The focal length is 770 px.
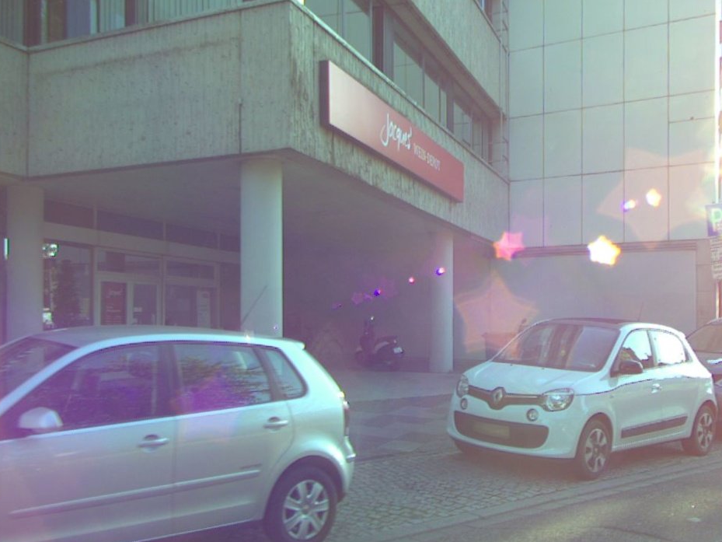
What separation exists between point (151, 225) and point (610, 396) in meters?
12.0

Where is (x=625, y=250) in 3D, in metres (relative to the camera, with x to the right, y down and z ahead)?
(7.42, -0.54, 22.55)

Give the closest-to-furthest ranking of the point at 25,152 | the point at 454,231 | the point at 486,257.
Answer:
1. the point at 25,152
2. the point at 454,231
3. the point at 486,257

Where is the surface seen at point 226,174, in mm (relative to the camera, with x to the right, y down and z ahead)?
(-2179, -1491, 12393)

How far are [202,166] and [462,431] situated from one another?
229 inches

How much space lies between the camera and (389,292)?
25.9 meters

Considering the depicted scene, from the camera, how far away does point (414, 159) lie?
48.6ft

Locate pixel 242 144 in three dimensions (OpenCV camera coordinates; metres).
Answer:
(-1.64, -1.66, 10.57)

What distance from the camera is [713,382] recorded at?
952 cm

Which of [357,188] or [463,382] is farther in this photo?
[357,188]

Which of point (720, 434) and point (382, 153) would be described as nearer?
point (720, 434)

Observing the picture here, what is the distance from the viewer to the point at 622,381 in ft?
26.7

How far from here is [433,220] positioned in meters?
18.5

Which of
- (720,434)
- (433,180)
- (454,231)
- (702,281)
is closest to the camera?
(720,434)

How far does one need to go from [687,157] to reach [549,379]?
16.4 meters

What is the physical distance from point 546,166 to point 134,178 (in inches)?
580

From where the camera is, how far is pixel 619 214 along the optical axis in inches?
901

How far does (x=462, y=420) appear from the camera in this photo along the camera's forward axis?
8.36 metres

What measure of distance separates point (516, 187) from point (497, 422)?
1720cm

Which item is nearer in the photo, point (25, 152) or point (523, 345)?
point (523, 345)

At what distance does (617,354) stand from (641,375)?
41cm

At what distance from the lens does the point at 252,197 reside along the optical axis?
1097cm

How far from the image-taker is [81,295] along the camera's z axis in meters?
15.1
